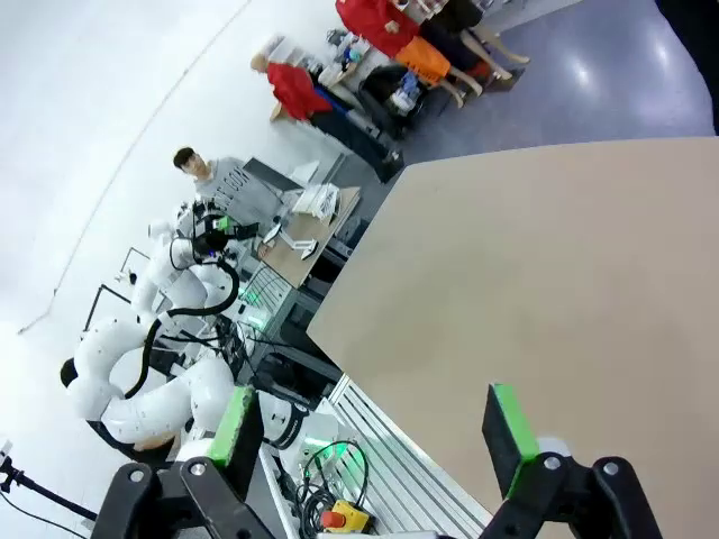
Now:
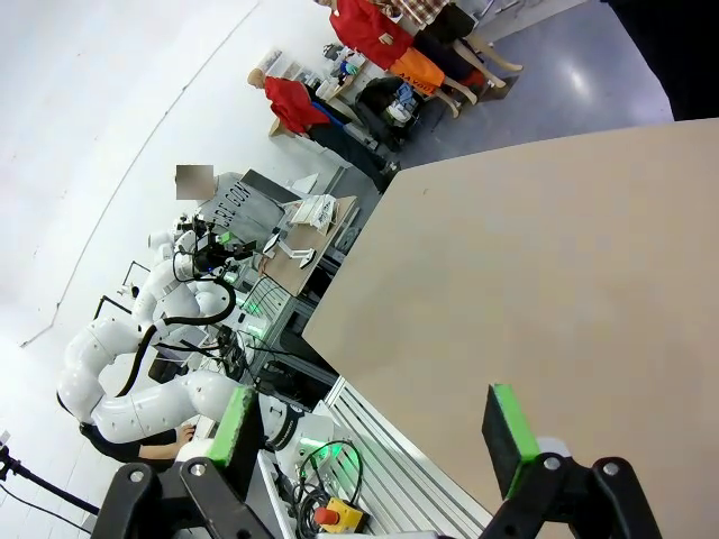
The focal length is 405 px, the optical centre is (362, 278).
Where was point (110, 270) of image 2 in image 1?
[108, 255]
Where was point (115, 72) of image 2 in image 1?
[115, 56]
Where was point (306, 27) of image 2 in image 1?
[309, 13]
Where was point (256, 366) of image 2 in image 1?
[256, 358]
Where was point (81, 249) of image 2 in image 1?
[79, 235]
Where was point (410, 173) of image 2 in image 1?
[418, 169]
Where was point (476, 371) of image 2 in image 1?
[491, 383]
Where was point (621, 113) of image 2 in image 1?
[628, 114]
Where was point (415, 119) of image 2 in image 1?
[418, 108]
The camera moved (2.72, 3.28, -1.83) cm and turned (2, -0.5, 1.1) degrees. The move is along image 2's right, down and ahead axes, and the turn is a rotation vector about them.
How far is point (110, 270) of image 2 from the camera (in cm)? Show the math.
Same point in image 1: (108, 255)
Lens distortion: too large to triangulate
Depth ≈ 392.8 cm
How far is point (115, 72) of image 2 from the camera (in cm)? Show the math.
Same point in image 1: (115, 56)
Lens distortion: too large to triangulate
Depth ≈ 346.5 cm
